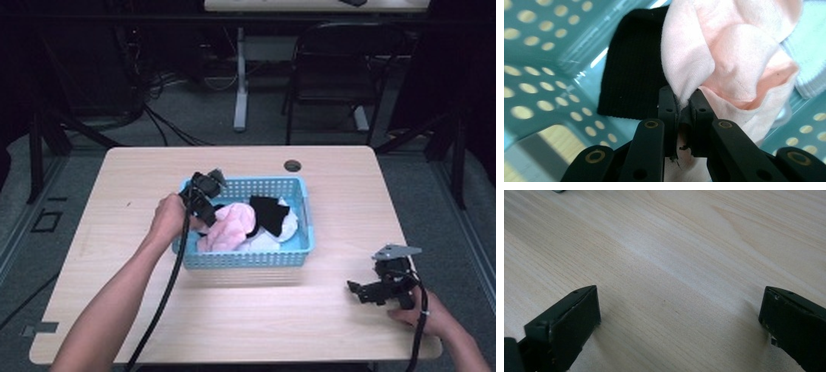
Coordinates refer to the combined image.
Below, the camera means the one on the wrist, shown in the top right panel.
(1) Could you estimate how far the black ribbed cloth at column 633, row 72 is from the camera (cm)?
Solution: Looks like 14.7cm.
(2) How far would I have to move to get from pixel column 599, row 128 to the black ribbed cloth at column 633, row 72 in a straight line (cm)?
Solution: Around 5.5cm, point to point.
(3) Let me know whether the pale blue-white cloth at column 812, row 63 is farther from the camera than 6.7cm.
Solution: Yes.
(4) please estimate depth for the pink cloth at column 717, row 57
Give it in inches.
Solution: 3.9in.
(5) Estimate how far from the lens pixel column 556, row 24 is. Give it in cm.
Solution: I'd say 12.0cm.
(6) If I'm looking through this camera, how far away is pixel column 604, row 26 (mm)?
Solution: Somewhere near 148mm.
